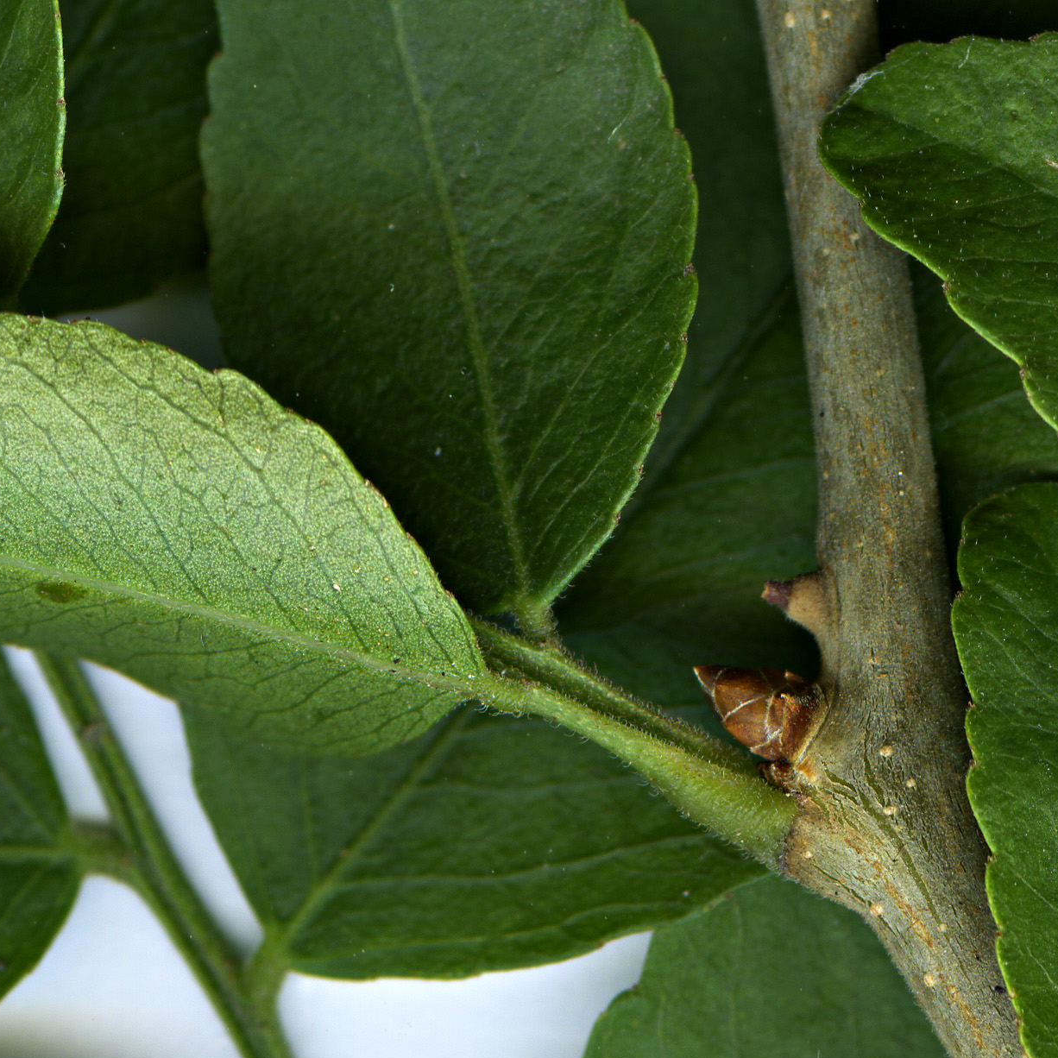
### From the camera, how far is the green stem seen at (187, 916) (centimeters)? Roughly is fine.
5 cm

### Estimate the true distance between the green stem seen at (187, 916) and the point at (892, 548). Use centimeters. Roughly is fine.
2 cm

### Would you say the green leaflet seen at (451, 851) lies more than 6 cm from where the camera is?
no

